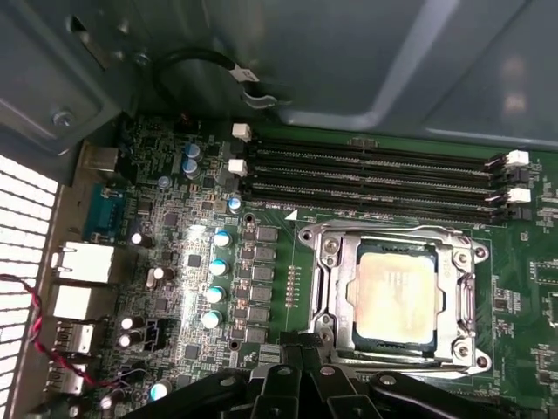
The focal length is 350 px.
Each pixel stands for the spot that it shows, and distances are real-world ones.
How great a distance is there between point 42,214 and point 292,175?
12.0 cm

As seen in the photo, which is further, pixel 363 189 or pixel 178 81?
pixel 363 189

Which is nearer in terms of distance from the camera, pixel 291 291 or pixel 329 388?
pixel 329 388

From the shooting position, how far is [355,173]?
0.19 metres

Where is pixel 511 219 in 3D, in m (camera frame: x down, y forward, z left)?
(0.003, 0.175, -0.119)

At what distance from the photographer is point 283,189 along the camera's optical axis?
19.2 centimetres

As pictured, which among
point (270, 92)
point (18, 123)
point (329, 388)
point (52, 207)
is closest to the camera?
point (329, 388)

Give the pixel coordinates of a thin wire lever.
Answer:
[404,229]

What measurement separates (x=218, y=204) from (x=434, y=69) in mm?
122

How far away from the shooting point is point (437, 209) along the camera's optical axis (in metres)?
0.19

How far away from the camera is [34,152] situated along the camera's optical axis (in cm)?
13.8

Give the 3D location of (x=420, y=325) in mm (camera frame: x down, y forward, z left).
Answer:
(55, 170, -70)

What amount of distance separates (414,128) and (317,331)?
4.82 inches

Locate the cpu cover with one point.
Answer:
[330, 279]

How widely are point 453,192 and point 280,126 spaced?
10.4 cm

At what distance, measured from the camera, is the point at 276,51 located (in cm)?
14.7

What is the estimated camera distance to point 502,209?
0.18m

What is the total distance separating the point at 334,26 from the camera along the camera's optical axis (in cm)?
12.9

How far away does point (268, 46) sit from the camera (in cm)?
14.5
